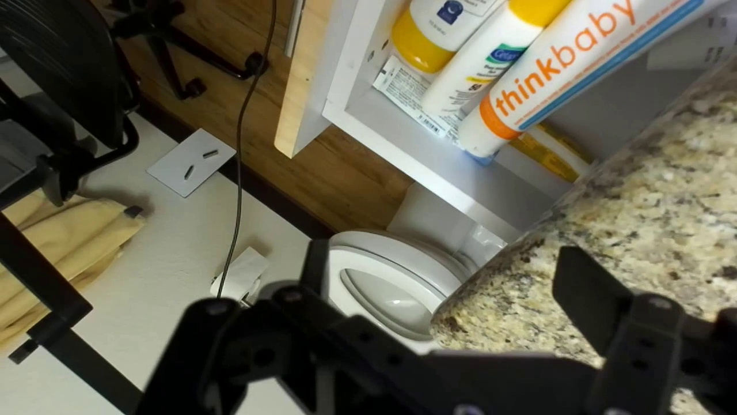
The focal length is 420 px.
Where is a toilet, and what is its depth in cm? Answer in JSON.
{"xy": [395, 271], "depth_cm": 99.0}
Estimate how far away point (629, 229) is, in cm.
18.4
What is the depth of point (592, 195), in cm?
18.9
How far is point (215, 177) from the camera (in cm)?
172.5
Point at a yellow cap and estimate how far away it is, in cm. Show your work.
Location: (423, 53)
Endpoints: (395, 23), (442, 67)
Apparent size = sqrt((442 - 395)^2 + (67 - 23)^2) = 64 px
Physical size: about 4.4 cm
Distance = focal length * physical size / apparent size = 420 * 4.4 / 64 = 28.9 cm
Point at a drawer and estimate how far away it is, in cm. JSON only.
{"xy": [502, 192], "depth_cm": 32.1}
